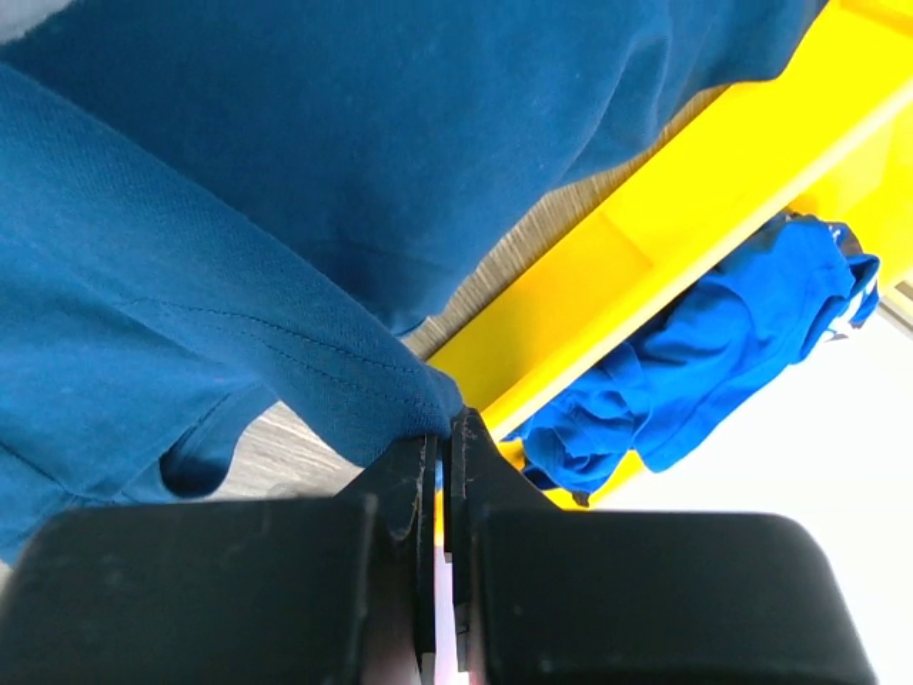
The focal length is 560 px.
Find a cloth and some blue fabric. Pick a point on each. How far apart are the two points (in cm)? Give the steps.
Cloth: at (756, 314), depth ≈ 30.6 cm
Blue fabric: at (248, 189), depth ≈ 17.1 cm
Difference in the image plane ≈ 23.1 cm
Depth difference = 30.6 - 17.1 = 13.5 cm
Total distance = √(difference in the image plane² + depth difference²) = √(23.1² + 13.5²) = 26.8 cm
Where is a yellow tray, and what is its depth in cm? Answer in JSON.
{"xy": [816, 139], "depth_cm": 20.6}
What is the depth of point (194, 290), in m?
0.136
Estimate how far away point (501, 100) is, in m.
0.180
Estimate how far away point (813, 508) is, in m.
0.429
